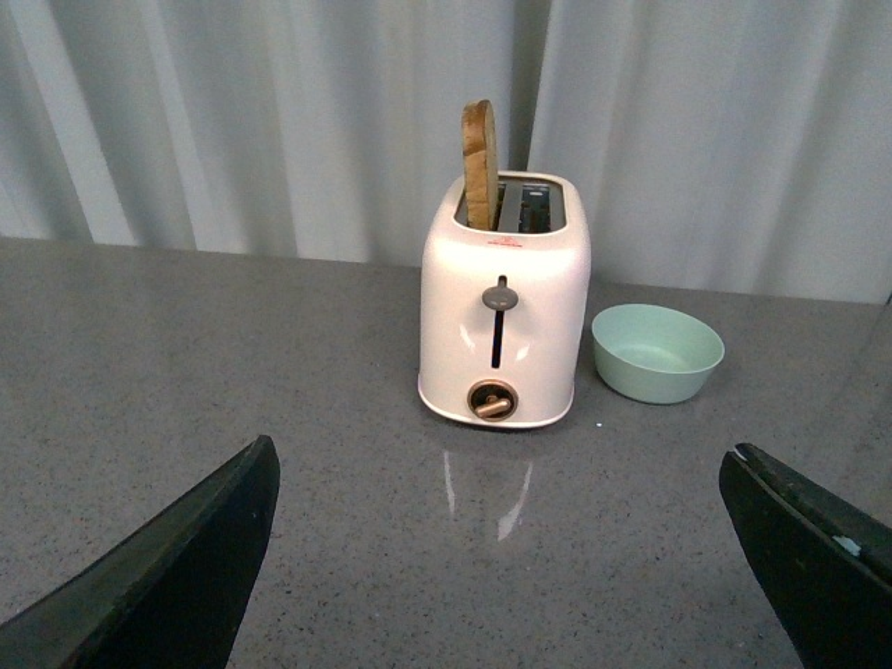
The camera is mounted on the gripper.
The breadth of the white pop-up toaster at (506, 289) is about 12.0 centimeters.
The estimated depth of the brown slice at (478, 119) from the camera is 41.5 centimeters.
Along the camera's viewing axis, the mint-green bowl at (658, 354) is 56.6 centimeters out.
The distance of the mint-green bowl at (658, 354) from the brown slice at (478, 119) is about 30.3 centimeters.
